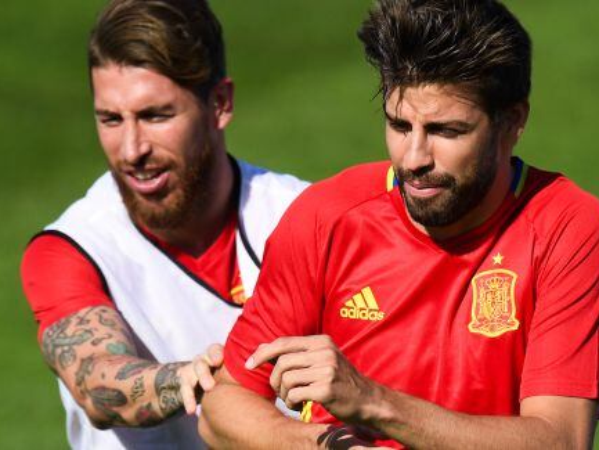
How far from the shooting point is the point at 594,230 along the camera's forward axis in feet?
39.2

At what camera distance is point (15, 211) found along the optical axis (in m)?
38.0

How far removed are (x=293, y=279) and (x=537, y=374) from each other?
1.04 m

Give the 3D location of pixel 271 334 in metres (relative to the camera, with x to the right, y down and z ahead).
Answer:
(-0.10, 0.40, 12.20)

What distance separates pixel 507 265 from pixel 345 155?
29088 millimetres

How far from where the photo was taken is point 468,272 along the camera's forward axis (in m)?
12.1

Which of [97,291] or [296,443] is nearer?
[296,443]

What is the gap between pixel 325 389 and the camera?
10875 millimetres

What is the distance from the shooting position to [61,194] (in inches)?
1519

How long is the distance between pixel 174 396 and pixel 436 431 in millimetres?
2530

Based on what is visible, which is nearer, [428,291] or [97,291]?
[428,291]

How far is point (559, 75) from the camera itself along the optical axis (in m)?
45.7

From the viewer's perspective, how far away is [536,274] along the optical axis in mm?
11962

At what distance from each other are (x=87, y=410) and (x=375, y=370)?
8.44 feet

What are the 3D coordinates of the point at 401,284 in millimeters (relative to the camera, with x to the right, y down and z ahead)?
(371, 215, 12180)

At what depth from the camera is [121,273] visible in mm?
15624

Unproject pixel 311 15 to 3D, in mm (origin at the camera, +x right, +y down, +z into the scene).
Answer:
(184, -3095, 49844)

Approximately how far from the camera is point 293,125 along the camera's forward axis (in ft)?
142

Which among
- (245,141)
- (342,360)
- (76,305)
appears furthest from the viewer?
(245,141)

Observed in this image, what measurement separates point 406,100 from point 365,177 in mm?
1061

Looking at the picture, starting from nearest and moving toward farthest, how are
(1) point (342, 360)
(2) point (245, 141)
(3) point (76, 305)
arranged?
(1) point (342, 360), (3) point (76, 305), (2) point (245, 141)

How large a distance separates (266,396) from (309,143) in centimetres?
2991

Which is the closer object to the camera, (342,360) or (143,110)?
(342,360)
